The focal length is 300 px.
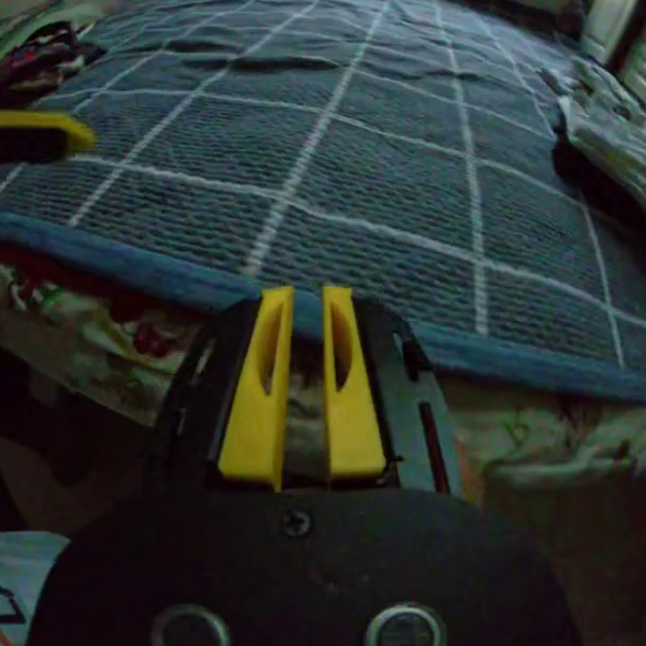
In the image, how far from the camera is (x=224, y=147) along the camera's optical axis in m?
0.187

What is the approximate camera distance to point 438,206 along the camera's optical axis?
0.605ft

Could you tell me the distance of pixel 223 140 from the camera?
0.190m

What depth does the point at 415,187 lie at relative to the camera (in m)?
0.190

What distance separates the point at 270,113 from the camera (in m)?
0.211

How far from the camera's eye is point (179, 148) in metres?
0.183

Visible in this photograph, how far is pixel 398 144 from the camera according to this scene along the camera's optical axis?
21.1 cm

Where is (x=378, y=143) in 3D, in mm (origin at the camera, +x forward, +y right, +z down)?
(207, 44, -139)

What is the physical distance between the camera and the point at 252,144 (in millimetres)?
190

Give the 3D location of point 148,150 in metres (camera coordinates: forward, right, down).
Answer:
(0.183, -0.134, -0.129)

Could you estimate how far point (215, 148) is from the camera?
186mm
